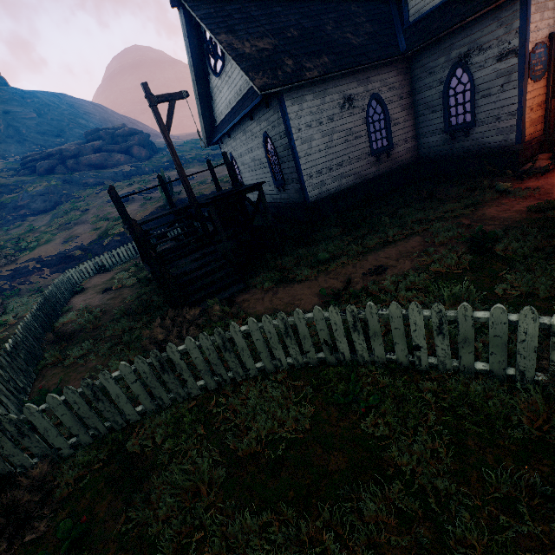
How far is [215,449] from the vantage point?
3457 millimetres

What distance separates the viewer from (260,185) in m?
8.30

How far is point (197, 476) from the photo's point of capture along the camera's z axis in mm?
2914

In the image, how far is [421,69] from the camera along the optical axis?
10867 millimetres

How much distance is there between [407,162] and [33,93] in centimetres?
7976

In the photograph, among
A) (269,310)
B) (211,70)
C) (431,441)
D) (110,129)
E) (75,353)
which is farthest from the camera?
(110,129)

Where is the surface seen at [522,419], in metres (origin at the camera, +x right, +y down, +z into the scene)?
(2.36, 1.36, 2.67)

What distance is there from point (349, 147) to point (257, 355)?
380 inches

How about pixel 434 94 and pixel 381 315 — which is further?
pixel 434 94

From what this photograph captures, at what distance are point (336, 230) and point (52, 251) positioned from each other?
2195 centimetres

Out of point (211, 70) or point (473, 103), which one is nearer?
point (473, 103)

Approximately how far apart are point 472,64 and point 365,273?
8939 mm

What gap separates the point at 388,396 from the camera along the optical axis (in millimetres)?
3289

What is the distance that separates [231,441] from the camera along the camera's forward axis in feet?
11.4

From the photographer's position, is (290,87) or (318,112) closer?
(290,87)

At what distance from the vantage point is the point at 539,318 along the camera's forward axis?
2.68m

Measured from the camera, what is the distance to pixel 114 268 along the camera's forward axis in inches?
622

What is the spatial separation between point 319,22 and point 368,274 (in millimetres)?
11135

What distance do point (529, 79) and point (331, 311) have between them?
10.7 m

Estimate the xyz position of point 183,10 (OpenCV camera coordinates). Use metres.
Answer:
(-4.13, -11.71, 12.19)

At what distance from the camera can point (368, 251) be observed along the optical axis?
747 centimetres

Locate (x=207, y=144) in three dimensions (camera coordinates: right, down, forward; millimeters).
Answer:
(-4619, -8807, 18359)

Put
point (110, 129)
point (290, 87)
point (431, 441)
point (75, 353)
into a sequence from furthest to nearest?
point (110, 129), point (290, 87), point (75, 353), point (431, 441)
